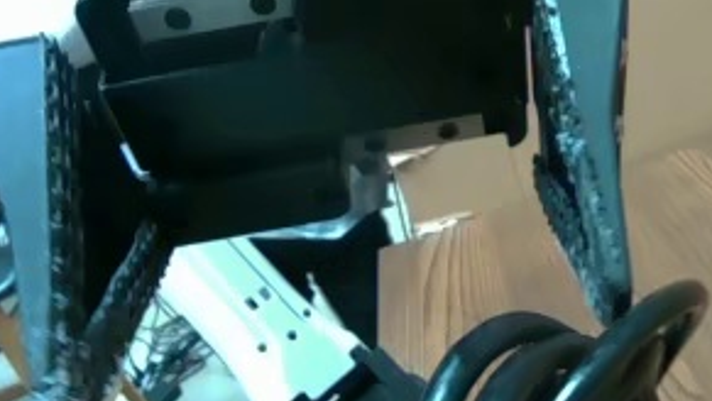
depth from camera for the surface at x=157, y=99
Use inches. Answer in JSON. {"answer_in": 7.9}
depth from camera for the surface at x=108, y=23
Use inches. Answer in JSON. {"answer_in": 7.5}
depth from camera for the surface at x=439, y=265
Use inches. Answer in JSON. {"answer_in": 37.1}
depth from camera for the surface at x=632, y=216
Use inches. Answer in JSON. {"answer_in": 34.6}
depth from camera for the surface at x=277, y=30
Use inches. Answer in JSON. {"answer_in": 7.5}
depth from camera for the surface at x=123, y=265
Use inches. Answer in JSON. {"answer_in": 7.3}
